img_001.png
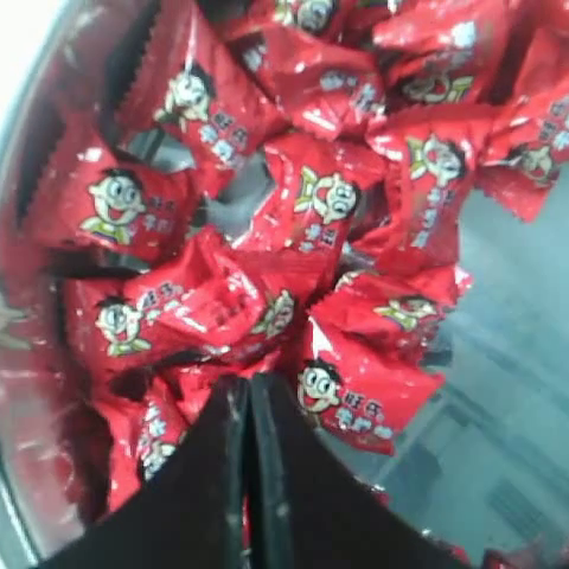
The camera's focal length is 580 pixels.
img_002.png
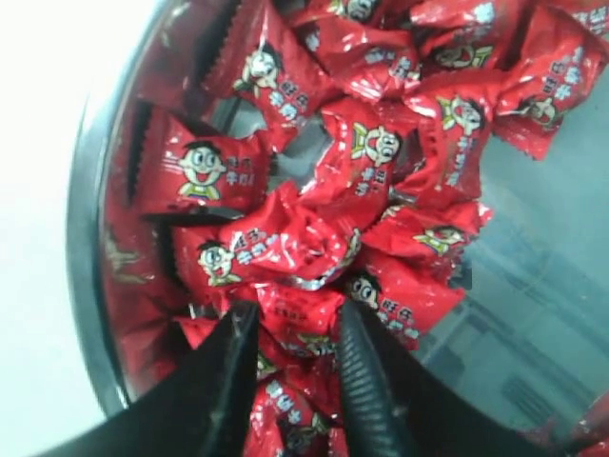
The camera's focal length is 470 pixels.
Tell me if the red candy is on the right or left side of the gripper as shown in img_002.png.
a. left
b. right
b.
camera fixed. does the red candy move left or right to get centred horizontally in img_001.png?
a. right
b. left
a.
